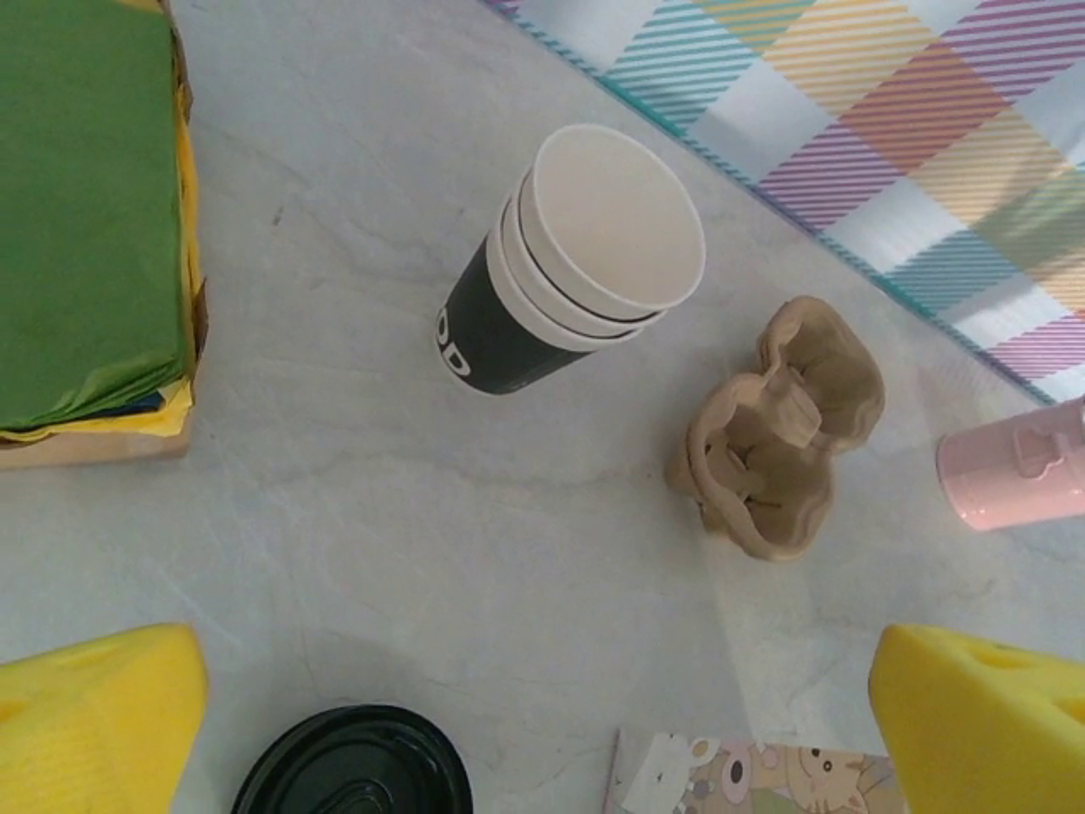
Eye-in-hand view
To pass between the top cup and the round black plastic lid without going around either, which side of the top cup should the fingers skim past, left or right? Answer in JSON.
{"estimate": "left"}

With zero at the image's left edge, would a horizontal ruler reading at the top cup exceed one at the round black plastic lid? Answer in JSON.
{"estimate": "yes"}

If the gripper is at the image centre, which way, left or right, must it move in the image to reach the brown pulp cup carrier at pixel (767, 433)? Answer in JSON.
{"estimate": "right"}

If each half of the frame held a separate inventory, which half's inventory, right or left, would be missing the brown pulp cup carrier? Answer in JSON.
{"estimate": "left"}

